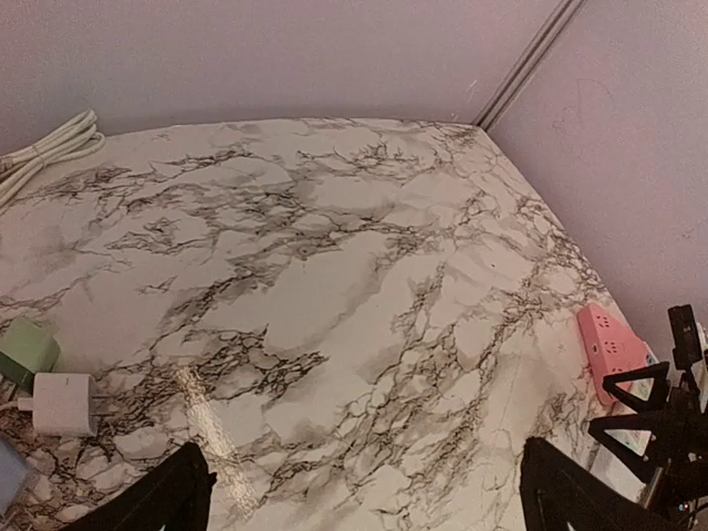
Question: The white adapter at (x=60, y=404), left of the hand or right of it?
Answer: Left

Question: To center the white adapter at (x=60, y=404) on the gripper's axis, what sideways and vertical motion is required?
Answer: Left: 19.7 cm, then down: 6.5 cm

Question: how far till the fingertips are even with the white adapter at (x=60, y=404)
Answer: Around 6.4 cm

